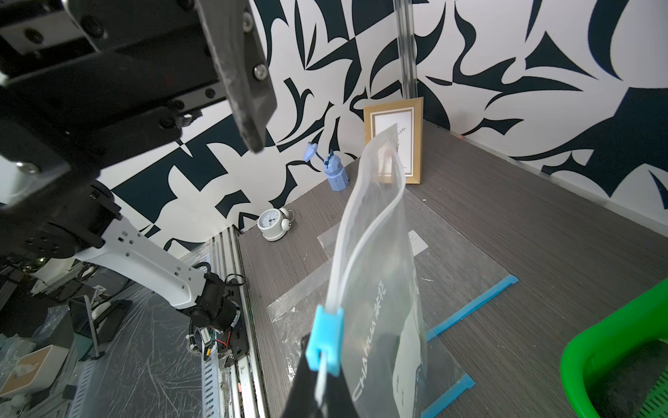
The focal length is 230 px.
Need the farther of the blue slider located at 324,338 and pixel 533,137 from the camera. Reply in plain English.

I think pixel 533,137.

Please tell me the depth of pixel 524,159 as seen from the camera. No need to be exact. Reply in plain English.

About 562 mm from the camera.

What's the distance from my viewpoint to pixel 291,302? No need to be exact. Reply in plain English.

It's 549 mm away.

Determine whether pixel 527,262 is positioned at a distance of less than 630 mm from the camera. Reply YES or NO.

YES

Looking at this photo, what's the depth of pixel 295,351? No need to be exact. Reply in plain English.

478 mm, roughly.

